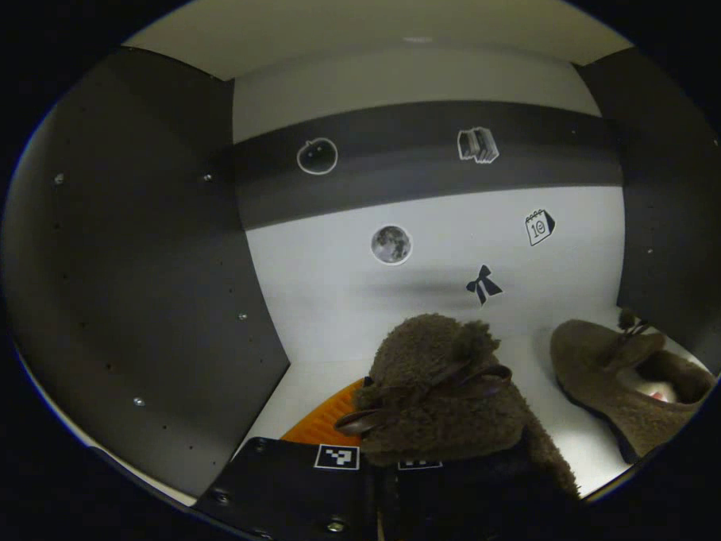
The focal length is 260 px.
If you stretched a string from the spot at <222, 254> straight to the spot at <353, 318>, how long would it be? approx. 16.0 centimetres
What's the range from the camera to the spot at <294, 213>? approx. 24.5 centimetres
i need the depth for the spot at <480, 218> approx. 22.4 centimetres
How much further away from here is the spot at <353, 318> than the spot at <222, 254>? approx. 4.6 centimetres
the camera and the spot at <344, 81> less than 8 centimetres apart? no
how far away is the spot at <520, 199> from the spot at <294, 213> approx. 23.1 centimetres
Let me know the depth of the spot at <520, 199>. approx. 21.1 centimetres
